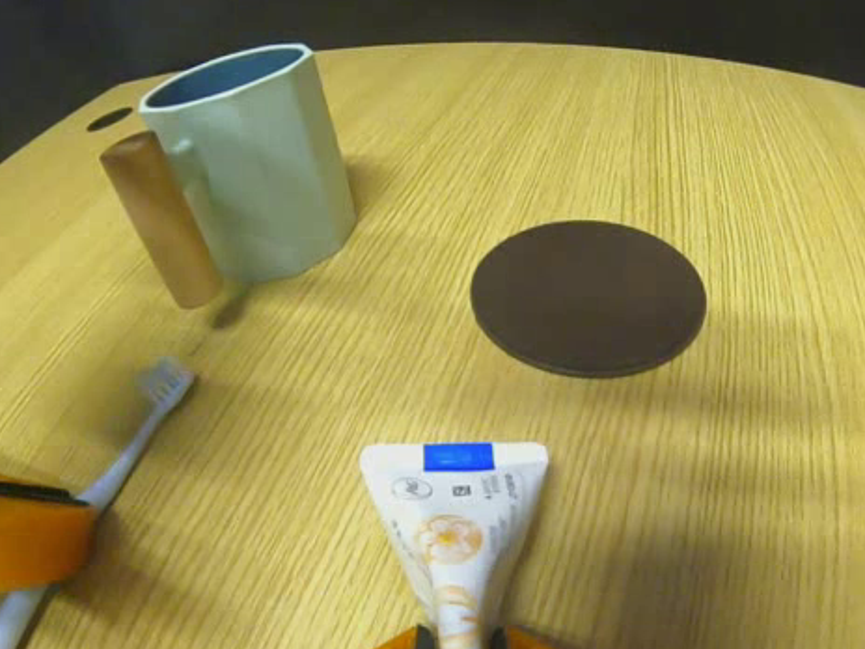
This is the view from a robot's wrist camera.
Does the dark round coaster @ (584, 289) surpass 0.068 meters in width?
yep
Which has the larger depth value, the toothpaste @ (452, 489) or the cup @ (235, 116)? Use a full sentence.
Between the toothpaste @ (452, 489) and the cup @ (235, 116), the object deeper in the scene is the cup.
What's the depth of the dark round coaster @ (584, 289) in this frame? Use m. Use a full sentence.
The distance from the camera to the dark round coaster @ (584, 289) is 0.239 meters.
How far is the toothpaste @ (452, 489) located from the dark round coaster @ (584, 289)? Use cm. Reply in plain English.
Straight-line distance, the toothpaste @ (452, 489) to the dark round coaster @ (584, 289): 12.2 centimeters.
